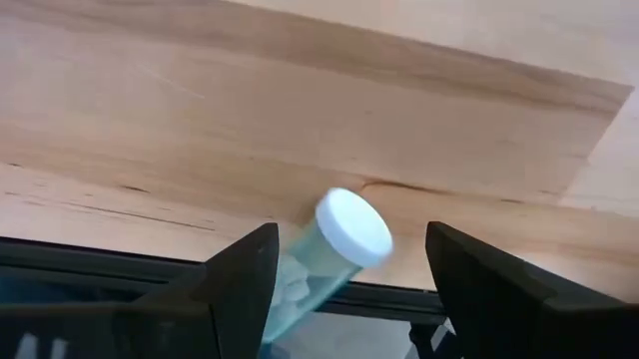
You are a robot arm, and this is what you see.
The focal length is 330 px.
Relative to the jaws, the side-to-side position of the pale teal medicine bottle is 0.5 centimetres left.
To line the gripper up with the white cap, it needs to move 0.2 centimetres left.
